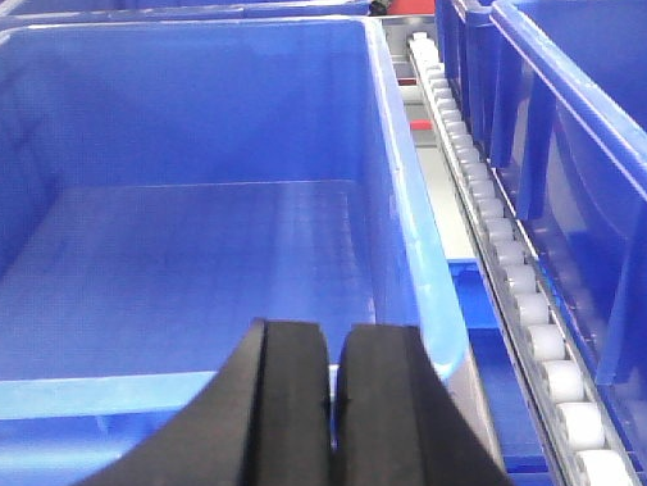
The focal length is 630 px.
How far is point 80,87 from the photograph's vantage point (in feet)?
1.805

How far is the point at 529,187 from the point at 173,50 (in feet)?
1.050

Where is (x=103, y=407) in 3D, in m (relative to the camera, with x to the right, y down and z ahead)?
(-0.066, 0.049, 0.192)

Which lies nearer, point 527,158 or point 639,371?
point 639,371

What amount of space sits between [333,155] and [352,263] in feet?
0.439

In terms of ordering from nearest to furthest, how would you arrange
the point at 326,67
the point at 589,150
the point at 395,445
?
the point at 395,445 → the point at 589,150 → the point at 326,67

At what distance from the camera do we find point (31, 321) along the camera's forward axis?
46.0cm

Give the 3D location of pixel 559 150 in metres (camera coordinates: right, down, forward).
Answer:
(0.162, -0.064, 0.438)

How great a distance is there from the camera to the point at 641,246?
32.7cm

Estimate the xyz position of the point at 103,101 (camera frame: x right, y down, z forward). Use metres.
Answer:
(-0.196, -0.125, 0.558)

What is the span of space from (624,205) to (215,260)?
1.000 ft

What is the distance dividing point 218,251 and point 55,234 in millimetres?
148

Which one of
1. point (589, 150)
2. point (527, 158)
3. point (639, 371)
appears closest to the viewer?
point (639, 371)

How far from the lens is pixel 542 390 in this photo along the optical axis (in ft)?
1.391

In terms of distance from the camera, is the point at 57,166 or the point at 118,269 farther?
the point at 57,166

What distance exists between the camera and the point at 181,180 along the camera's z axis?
1.986ft

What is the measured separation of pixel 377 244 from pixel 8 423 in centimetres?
26.2

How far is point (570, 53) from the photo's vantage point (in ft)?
1.925

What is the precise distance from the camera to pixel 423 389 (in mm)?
99

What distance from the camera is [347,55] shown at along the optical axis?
543mm

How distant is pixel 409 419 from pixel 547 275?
1.417ft

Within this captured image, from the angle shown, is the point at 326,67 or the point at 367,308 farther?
the point at 326,67

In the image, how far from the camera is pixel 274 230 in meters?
0.547
